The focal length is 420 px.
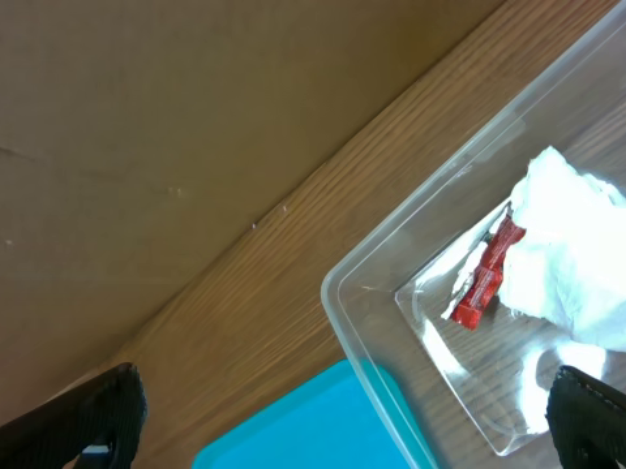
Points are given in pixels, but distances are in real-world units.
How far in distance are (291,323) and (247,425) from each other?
0.394 feet

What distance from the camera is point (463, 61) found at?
1.288ft

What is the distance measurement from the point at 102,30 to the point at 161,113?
0.077 metres

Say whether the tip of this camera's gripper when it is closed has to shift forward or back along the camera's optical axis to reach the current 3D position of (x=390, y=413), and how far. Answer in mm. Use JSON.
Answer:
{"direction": "forward", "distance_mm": 182}

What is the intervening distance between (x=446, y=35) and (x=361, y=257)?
237 millimetres

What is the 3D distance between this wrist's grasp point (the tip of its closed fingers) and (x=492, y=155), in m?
0.243

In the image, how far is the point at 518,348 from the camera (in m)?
0.321

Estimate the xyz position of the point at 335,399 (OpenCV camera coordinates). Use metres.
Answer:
(0.023, 0.161, 0.411)

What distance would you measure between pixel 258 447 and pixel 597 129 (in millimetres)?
444

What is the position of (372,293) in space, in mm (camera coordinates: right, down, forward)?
(52, 51, 363)

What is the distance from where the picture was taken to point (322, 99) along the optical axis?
398 millimetres

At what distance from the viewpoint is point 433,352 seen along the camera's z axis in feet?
1.189

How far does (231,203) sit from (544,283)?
322mm

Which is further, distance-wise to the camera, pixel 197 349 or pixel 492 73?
pixel 197 349

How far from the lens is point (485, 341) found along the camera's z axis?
337mm

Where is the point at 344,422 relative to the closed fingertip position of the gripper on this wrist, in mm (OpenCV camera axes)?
(24, 145, 307)

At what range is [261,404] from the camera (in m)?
0.472

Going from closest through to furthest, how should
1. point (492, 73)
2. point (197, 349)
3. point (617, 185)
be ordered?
point (617, 185)
point (492, 73)
point (197, 349)

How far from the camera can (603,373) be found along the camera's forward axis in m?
0.284

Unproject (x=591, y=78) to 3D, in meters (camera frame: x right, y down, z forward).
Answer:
(0.184, -0.103, 0.264)

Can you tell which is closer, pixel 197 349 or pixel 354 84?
pixel 354 84

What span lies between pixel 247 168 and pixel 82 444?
37.4cm

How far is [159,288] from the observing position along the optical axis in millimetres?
563

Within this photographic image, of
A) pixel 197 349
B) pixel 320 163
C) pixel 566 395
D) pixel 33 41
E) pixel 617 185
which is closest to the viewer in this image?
pixel 566 395

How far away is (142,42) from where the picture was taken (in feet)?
0.947

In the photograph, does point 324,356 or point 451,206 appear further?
point 324,356

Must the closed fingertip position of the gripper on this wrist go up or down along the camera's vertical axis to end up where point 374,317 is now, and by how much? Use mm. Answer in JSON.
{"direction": "down", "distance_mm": 33}
